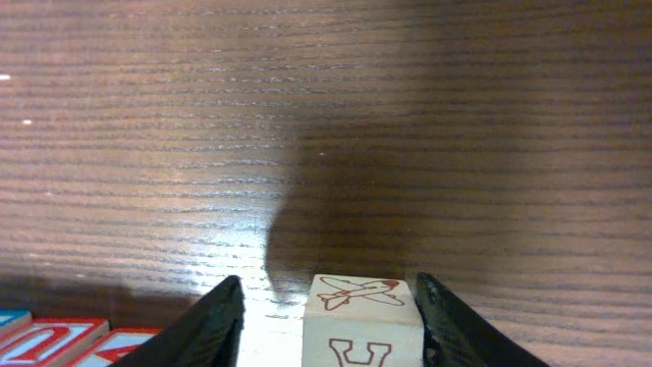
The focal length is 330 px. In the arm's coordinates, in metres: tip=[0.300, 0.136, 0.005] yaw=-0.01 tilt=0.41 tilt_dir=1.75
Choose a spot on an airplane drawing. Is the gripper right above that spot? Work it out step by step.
Airplane drawing: at (372, 291)
Where the gripper would land: (322, 303)
Gap right in the image ≈ 0.015 m
Gap up in the image ≈ 0.002 m
Image right, in the arm's axes = (cos(yaw), sin(yaw)) = (cos(-0.01), sin(-0.01)) = (1.000, -0.010)
Image up, in the arm's axes = (-sin(yaw), cos(yaw)) = (0.010, 1.000)
Move = gap right × image right + gap up × image up = 0.015 × (1.000, -0.010) + 0.002 × (0.010, 1.000) = (0.015, 0.002) m
Goal = tip + move = (0.300, 0.136) + (0.015, 0.002) = (0.315, 0.138) m
Distance to move = √(0.015² + 0.002²) = 0.015 m
Lined up (within 0.02 m)? 0.015 < 0.02, so yes
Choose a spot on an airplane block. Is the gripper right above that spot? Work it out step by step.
Airplane block: at (123, 339)
Where the gripper would land: (322, 303)
Gap right in the image ≈ -0.068 m
Gap up in the image ≈ -0.020 m
Image right, in the arm's axes = (cos(yaw), sin(yaw)) = (cos(-0.01), sin(-0.01)) = (1.000, -0.010)
Image up, in the arm's axes = (-sin(yaw), cos(yaw)) = (0.010, 1.000)
Move = gap right × image right + gap up × image up = -0.068 × (1.000, -0.010) + (-0.020) × (0.010, 1.000) = (-0.068, -0.019) m
Goal = tip + move = (0.300, 0.136) + (-0.068, -0.019) = (0.232, 0.117) m
Distance to move = √((-0.068)² + (-0.019)²) = 0.071 m
Lined up (within 0.02 m)? 0.071 ≥ 0.02, so no
